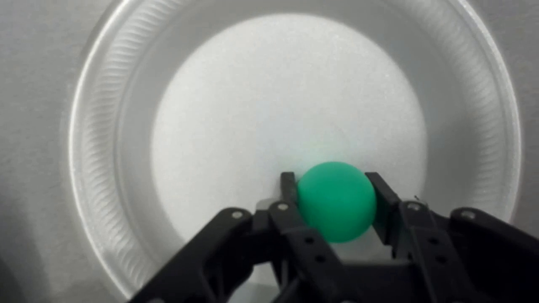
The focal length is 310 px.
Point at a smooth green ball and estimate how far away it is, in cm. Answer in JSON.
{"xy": [337, 201], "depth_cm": 13.6}
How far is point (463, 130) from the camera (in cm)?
15.8
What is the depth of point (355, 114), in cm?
17.2
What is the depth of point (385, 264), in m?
0.10
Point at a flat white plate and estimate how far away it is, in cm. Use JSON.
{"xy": [236, 96], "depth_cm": 17.3}
